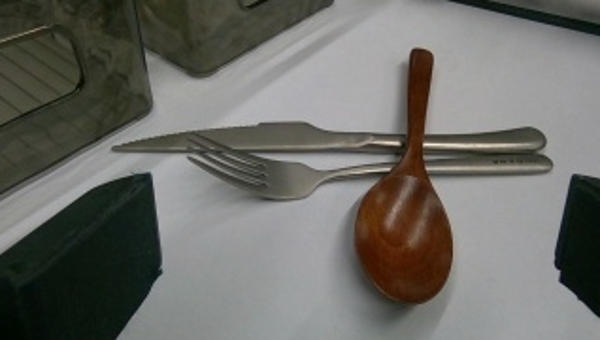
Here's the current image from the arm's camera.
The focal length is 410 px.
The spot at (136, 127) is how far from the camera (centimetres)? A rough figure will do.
Somewhere near 22 centimetres.
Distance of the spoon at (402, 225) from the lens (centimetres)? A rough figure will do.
It's 16 centimetres away.
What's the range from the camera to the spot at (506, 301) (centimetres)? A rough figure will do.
The depth is 17 centimetres.
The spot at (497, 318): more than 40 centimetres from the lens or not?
no
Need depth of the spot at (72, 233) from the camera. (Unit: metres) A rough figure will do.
It's 0.07 metres away.
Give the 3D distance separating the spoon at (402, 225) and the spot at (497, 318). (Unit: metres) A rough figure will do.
My estimate is 0.05 metres.
